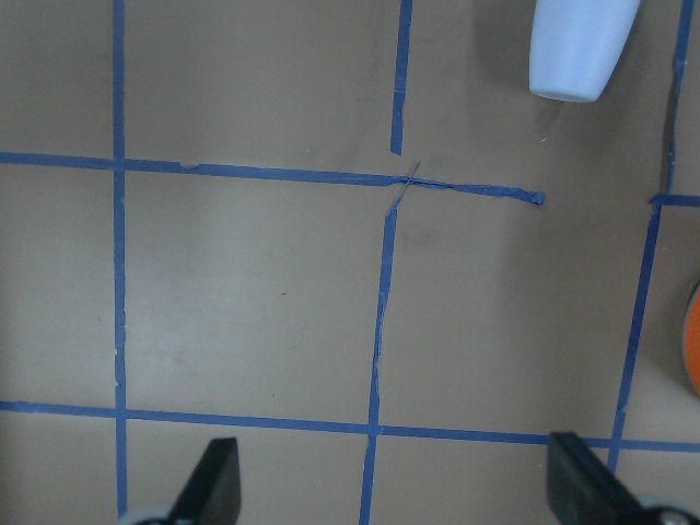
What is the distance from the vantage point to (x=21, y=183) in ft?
1.482

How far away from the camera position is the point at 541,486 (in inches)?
19.62

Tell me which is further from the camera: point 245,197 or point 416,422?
point 416,422

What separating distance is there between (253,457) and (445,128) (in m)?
0.358

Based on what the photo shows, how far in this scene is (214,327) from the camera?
1.552ft

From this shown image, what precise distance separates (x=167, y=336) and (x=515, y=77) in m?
0.389

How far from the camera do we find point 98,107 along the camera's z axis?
1.445 ft

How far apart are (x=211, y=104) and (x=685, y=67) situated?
40.8cm

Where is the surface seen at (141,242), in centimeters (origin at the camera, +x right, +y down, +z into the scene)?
(-19.0, -2.0, 46.0)

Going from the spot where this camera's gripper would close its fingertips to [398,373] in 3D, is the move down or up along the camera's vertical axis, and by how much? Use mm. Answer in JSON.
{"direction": "down", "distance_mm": 45}

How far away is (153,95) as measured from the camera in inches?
17.26

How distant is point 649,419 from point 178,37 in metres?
0.554

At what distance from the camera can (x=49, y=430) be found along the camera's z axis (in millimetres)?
491

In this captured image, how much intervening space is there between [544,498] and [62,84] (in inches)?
23.20

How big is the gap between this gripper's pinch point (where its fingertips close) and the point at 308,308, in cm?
31.4

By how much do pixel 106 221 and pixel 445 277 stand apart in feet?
1.019

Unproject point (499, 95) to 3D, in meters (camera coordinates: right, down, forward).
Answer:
(0.127, -0.145, 0.437)

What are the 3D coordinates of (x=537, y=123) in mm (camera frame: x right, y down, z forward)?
(162, -123, 441)

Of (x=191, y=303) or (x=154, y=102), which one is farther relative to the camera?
(x=191, y=303)

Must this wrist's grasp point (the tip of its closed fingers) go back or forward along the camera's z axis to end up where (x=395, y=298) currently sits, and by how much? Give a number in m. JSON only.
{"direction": "forward", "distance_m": 0.307}

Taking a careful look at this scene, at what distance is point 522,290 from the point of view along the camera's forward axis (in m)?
0.465

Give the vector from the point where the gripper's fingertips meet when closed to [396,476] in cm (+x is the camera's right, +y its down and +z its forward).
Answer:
(3.2, 15.0, 33.7)

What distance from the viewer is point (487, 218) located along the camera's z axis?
455 millimetres

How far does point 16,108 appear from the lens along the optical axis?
17.36 inches
